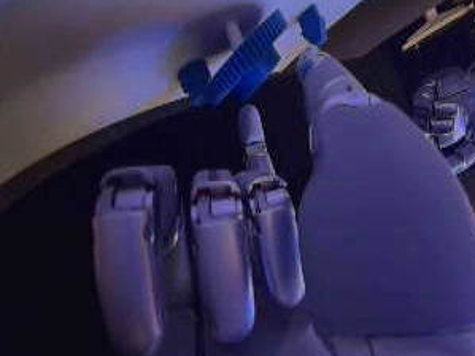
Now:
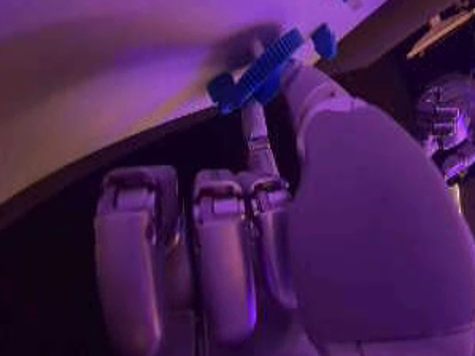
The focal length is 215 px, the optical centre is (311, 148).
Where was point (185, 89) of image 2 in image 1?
[156, 78]
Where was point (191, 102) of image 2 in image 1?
[161, 93]
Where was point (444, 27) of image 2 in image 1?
[440, 21]
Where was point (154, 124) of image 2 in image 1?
[121, 118]
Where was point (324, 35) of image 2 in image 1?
[313, 19]
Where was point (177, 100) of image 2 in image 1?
[143, 91]
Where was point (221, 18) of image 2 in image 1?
out of view
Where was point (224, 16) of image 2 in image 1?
out of view
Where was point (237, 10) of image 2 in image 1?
out of view
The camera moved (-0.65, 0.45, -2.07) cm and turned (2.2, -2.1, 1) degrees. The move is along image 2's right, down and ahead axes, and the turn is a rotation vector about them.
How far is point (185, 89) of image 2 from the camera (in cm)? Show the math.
Same point in image 1: (156, 78)
Lens distortion: too large to triangulate
Estimated depth ≈ 13.3 cm
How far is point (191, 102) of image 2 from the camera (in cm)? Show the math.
Same point in image 1: (161, 93)
Lens distortion: too large to triangulate
Estimated depth ≈ 15.5 cm
